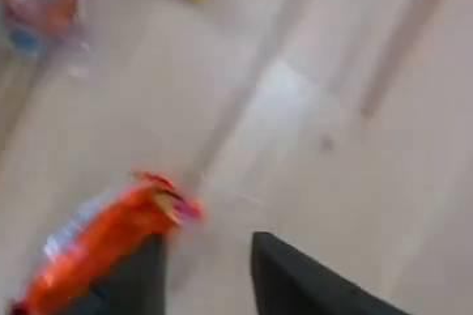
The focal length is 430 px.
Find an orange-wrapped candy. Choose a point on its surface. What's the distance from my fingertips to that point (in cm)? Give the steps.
Where the fingertips would meet: at (214, 254), depth ≈ 11.0 cm
Orange-wrapped candy: at (144, 211), depth ≈ 14.4 cm
Forward = object depth - fingertip depth = 14.4 - 11.0 = 3.4 cm
Right of the fingertips ≈ -2.1 cm
Down from the fingertips ≈ -0.9 cm
Total distance = √(forward² + right² + down²) = √(3.4² + (-2.1)² + (-0.9)²) = 4.1 cm
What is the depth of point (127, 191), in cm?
14.6
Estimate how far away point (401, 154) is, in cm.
15.9
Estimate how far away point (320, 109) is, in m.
0.15
